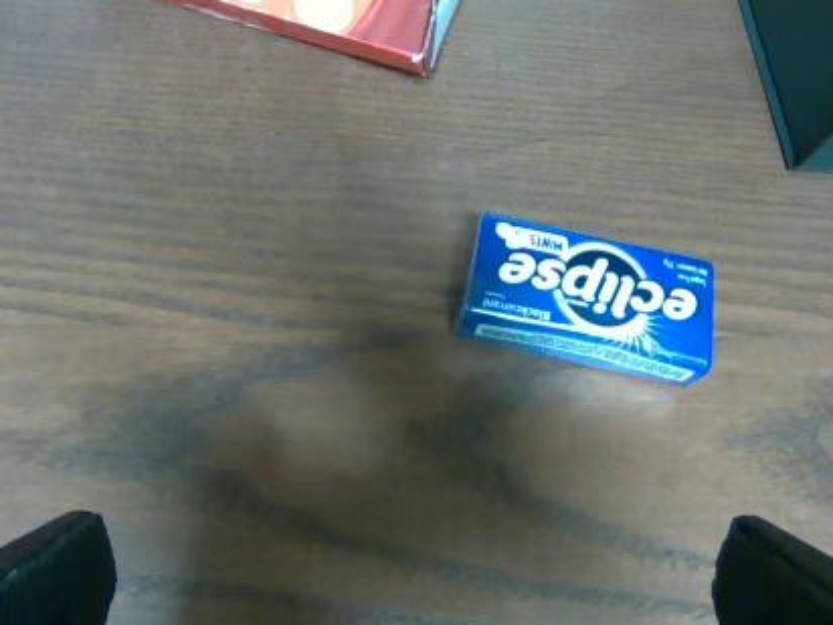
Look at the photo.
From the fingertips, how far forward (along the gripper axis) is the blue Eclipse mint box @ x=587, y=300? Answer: ~11 cm
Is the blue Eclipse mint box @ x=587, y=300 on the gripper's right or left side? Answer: right
